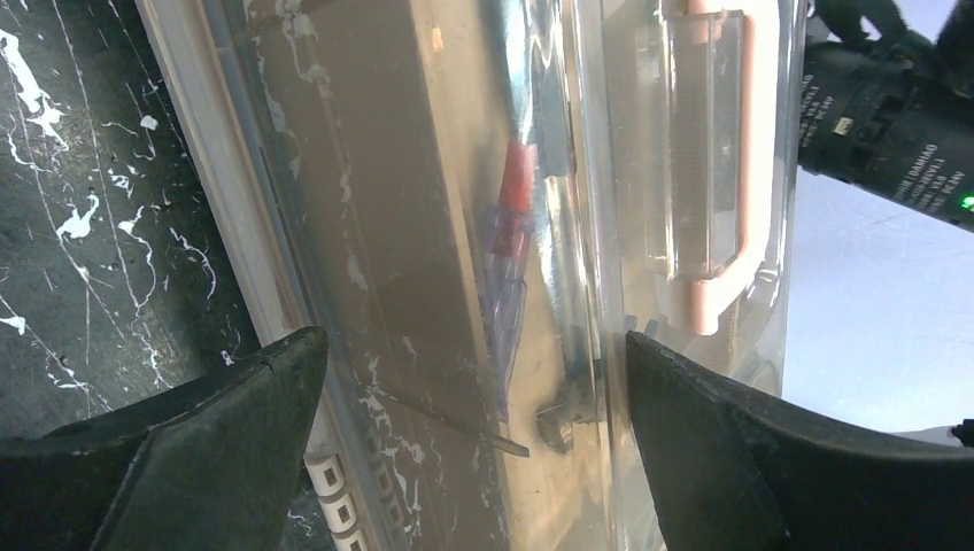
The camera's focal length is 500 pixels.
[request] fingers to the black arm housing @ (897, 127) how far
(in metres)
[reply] ~0.202 m
